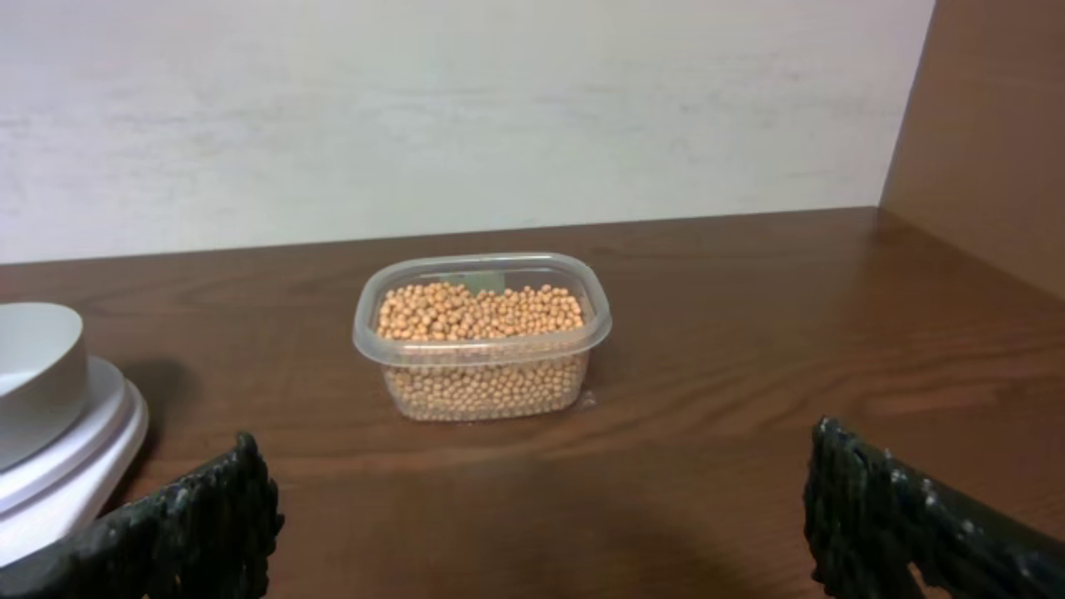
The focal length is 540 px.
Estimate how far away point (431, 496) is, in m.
0.30
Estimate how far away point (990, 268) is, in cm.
54.8
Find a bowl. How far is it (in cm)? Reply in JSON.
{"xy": [42, 346], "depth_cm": 29.3}
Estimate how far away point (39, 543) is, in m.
0.26
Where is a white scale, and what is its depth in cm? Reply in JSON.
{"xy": [57, 488], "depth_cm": 27.8}
